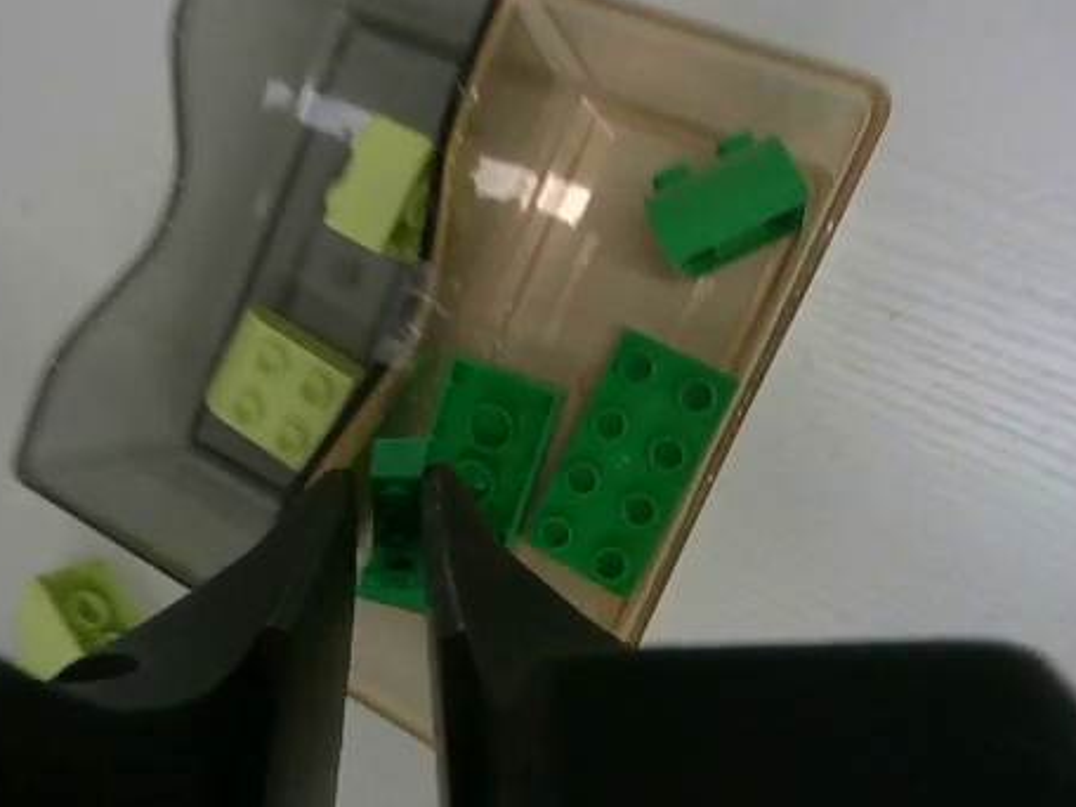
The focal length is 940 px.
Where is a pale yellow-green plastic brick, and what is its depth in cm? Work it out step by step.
Pixel: (284, 383)
Endpoints: (246, 437), (310, 335)
Apparent size = sqrt((310 - 246)**2 + (437 - 335)**2) = 120 px
True size ~ 3.5 cm
Distance = focal length * true size / apparent size = 940 * 3.5 / 120 = 27.4 cm
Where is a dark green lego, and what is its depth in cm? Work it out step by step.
Pixel: (657, 411)
Endpoints: (576, 570), (684, 355)
Apparent size = sqrt((684 - 576)**2 + (570 - 355)**2) = 241 px
True size ~ 6.2 cm
Distance = focal length * true size / apparent size = 940 * 6.2 / 241 = 24.2 cm
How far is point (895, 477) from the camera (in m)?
0.228
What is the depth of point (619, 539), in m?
0.238
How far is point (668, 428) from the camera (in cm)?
23.3
